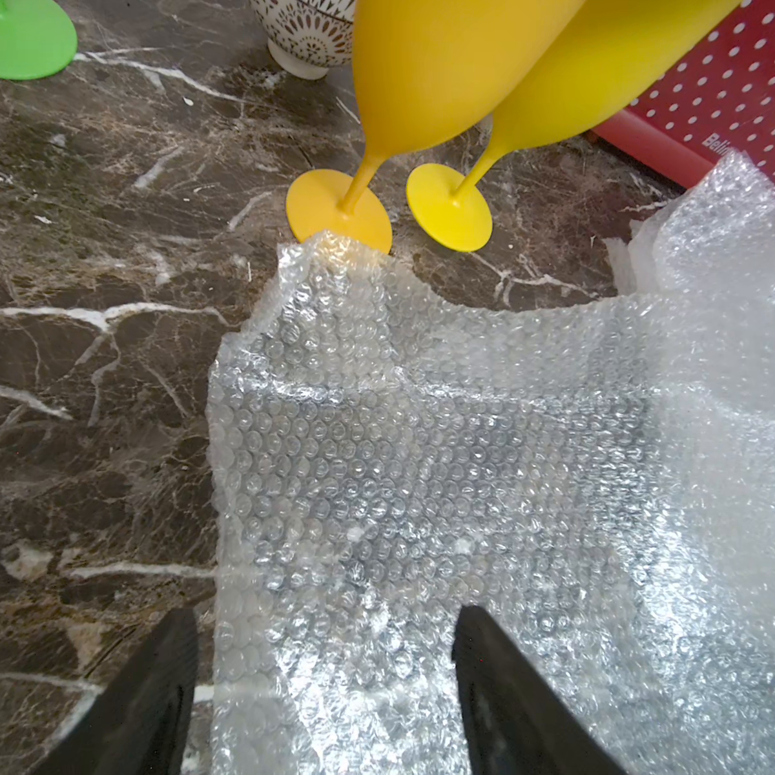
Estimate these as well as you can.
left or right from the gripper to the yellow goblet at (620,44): Right.
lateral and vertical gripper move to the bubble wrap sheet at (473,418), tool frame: 0.092 m to the right, 0.048 m down.
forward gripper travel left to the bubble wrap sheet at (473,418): 0.167 m.
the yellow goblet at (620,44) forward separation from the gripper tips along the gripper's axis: 0.172 m.
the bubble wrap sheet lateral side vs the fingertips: Right.
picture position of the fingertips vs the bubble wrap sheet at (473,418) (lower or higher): Lower.
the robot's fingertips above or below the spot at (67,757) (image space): Above.
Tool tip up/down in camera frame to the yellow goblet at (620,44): Up.
